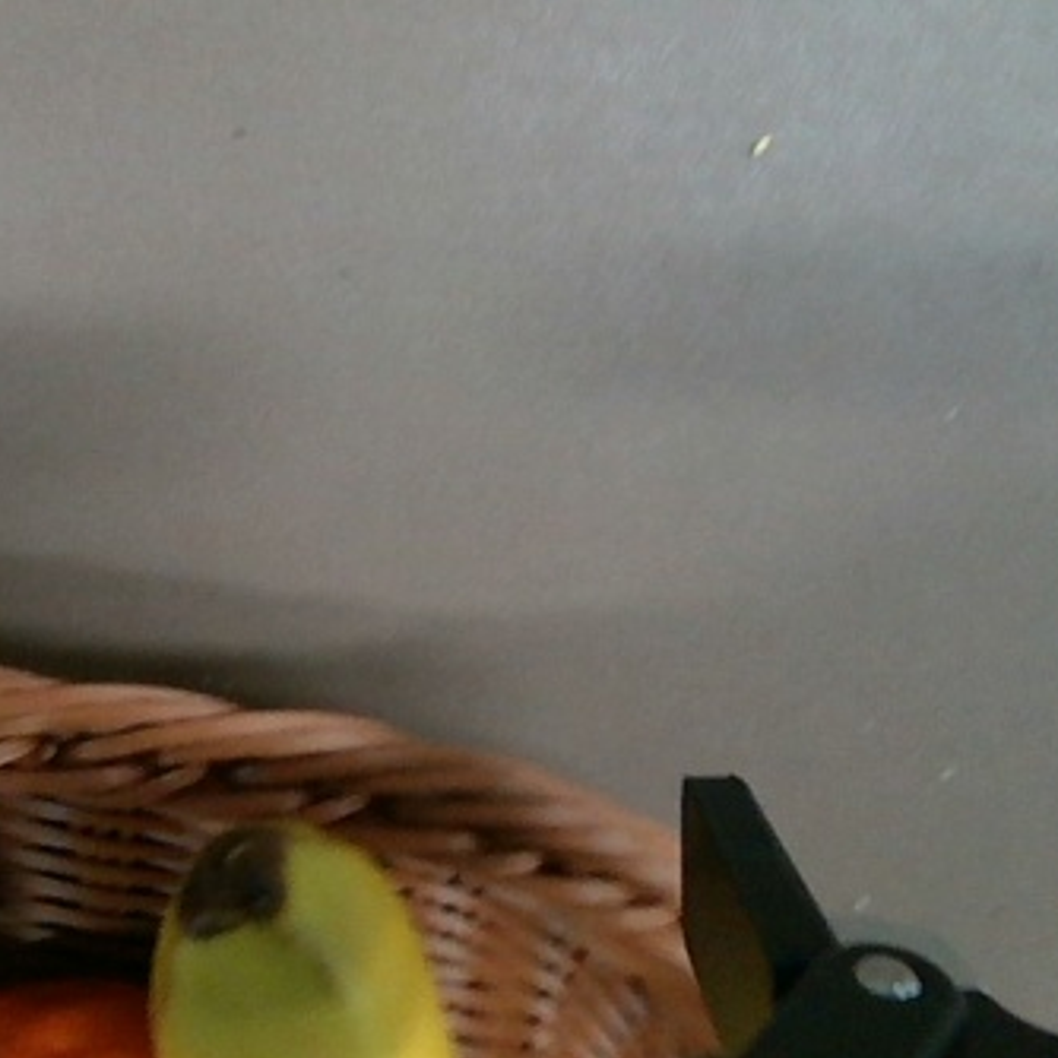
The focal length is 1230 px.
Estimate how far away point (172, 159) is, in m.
0.225
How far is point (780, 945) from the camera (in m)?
0.113
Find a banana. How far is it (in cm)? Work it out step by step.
Location: (305, 986)
Endpoints: (153, 966), (429, 966)
Size in pixels = 429 - 153 = 276 px
Actual size: about 3.4 cm
Depth = focal length * actual size / size in pixels = 1230 * 3.4 / 276 = 15.2 cm
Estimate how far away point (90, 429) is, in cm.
22.9
